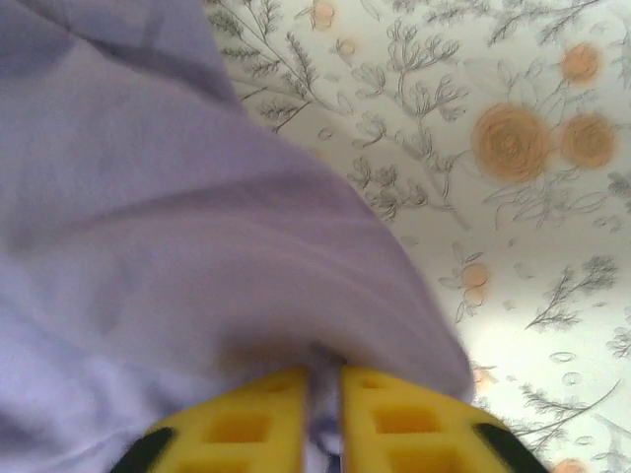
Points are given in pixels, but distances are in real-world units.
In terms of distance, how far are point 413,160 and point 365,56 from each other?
0.173 feet

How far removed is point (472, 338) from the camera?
0.18m

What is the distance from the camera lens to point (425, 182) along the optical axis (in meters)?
0.18

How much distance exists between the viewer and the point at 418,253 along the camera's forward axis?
0.18 meters

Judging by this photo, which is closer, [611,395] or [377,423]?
[377,423]

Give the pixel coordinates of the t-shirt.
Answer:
(147, 217)

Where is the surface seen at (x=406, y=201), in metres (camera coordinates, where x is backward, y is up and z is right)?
(-0.177, 0.016, 0.041)

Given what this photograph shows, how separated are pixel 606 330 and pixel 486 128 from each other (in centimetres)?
11.5

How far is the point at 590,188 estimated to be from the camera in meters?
0.19

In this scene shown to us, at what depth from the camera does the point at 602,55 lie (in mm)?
189

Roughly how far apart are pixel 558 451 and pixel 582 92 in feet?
0.57

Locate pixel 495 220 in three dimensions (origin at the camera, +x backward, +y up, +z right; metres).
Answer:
(-0.181, 0.008, 0.084)

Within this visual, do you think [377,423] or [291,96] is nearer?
[377,423]

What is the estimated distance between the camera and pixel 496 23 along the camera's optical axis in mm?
184

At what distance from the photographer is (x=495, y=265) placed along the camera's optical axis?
18.0 centimetres

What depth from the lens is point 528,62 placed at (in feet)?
0.61

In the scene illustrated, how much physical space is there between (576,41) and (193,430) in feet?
0.76
